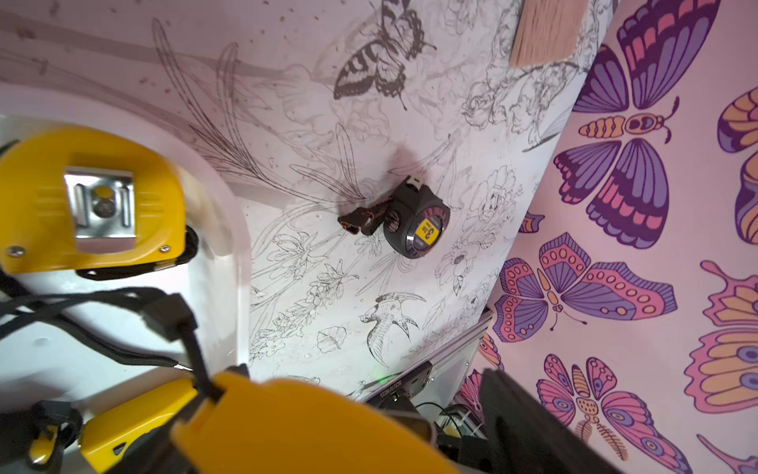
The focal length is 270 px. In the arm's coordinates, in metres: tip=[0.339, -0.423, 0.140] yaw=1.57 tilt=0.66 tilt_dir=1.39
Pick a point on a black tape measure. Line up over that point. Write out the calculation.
Black tape measure: at (414, 224)
Where the gripper would land: (255, 228)
Offset right in the picture ≈ 0.109 m
Offset up in the picture ≈ -0.017 m
Picture right, in the arm's axes = (cos(yaw), sin(yaw)) = (cos(1.57), sin(1.57)) = (0.001, 1.000)
Picture up, in the arm's axes = (-sin(yaw), cos(yaw)) = (-1.000, 0.001)
Move = offset right × picture right + offset up × picture up = 0.109 × (0.001, 1.000) + (-0.017) × (-1.000, 0.001) = (0.017, 0.109) m
Target = tip + move = (0.339, -0.423) + (0.017, 0.109) = (0.356, -0.314) m
Distance to move = √(0.017² + 0.109²) = 0.110 m
Lined up before the move (within 0.02 m)? 0.110 ≥ 0.02, so no
